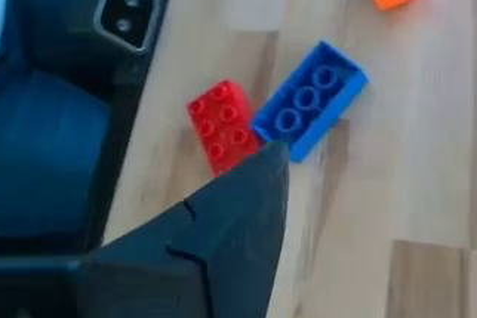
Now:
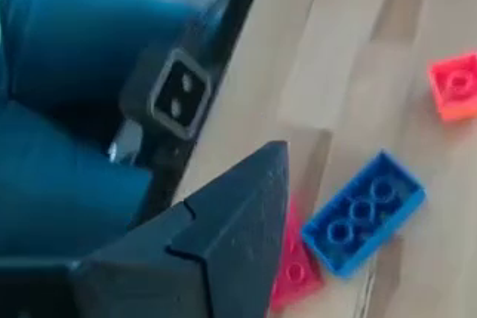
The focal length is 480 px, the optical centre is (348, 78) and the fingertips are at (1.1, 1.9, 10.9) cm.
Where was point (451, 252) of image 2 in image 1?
[393, 127]
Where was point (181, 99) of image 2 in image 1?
[128, 16]
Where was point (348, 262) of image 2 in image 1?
[299, 144]
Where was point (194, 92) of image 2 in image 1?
[141, 8]
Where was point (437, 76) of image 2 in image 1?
out of view
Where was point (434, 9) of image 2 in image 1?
out of view
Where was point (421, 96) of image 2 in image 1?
out of view
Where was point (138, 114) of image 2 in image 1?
[88, 35]
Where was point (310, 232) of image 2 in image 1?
[262, 125]
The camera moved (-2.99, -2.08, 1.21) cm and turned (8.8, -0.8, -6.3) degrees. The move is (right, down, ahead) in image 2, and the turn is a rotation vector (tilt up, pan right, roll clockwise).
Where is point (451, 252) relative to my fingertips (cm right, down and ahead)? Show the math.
Same point in image 1: (393, 127)
Lens distortion: small
Corrected for the turn = (393, 127) rotated by (-8.8, 0.8, 6.3) degrees = (391, 208)
Shift in x = 391 − 451 = -60 px
Pixels from centre = 391 − 348 = 43 px
Depth = (focal length × move right − pixels from centre × move ahead) / shift = (480 × (-2.99) − 43 × 1.21) / (-60) = (-1435.2 − 52.03) / (-60) = -1487.23 / (-60) = 24.8 cm
Right of the camera = (x − centre x) × depth / focal length = (451 − 348) × 24.8 / 480 = 5.3 cm
Down from the camera = (y − centre y) × depth / focal length = (252 − 78) × 24.8 / 480 = 9.0 cm
Offset = (right, down, depth) − fingertips = (5.3, 9.0, 24.8) − (1.1, 1.9, 10.9) = (4.2, 7.1, 13.9) cm
Between the fingers? no
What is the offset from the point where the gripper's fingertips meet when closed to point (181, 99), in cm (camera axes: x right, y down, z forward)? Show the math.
Same point in image 1: (128, 16)
Lens distortion: small
Corrected for the turn = (128, 16) rotated by (-8.8, 0.8, 6.3) degrees = (143, 67)
Shift in x = 143 − 181 = -38 px
Pixels from centre = 143 − 348 = -205 px
Depth = (focal length × move right − pixels from centre × move ahead) / shift = (480 × (-2.99) − (-205) × 1.21) / (-38) = (-1435.2 − (-248.05)) / (-38) = -1187.15 / (-38) = 31.2 cm
Right of the camera = (x − centre x) × depth / focal length = (181 − 348) × 31.2 / 480 = -10.9 cm
Down from the camera = (y − centre y) × depth / focal length = (99 − 78) × 31.2 / 480 = 1.4 cm
Offset = (right, down, depth) − fingertips = (-10.9, 1.4, 31.2) − (1.1, 1.9, 10.9) = (-12.0, -0.5, 20.3) cm
Between the fingers? no
